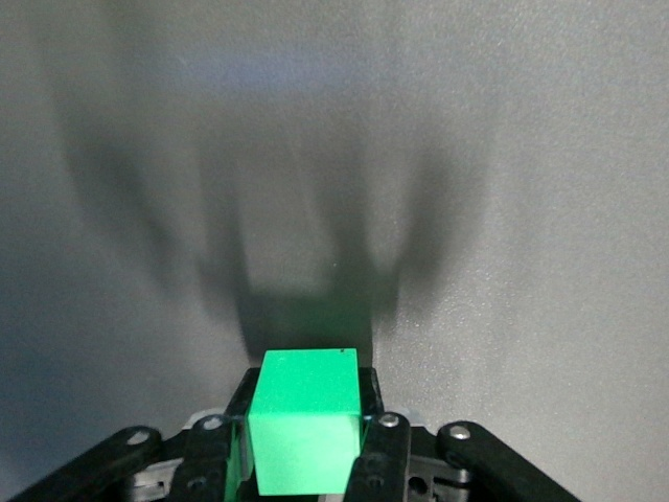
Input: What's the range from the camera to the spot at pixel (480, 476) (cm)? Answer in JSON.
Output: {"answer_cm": 9.4}
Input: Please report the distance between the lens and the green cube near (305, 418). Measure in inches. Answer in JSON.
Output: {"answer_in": 4.6}
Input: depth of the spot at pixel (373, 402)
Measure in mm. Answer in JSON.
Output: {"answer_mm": 132}
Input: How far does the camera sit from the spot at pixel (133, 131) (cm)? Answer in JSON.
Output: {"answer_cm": 13.4}
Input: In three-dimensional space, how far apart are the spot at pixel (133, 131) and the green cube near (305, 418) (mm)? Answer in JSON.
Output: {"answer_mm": 107}
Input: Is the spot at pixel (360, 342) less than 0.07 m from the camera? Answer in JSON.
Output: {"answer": false}
